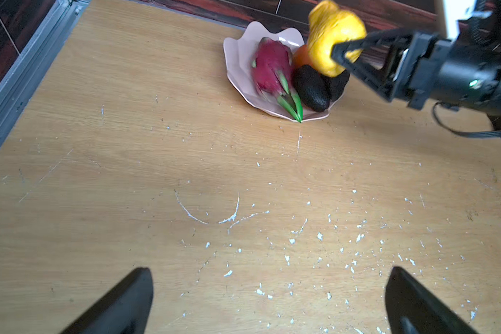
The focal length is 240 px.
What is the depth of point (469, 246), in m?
0.468
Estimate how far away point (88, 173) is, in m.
0.338
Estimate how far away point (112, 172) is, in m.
0.348
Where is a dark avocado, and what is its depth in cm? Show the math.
Position in the image: (309, 83)
Endpoints: (300, 67), (323, 110)
Span in the image = √((323 − 300)² + (110 − 67)²) = 49 px
Real span ≈ 8.4 cm
Depth = focal length × real span / span in the image = 240 × 8.4 / 49 = 41.1 cm
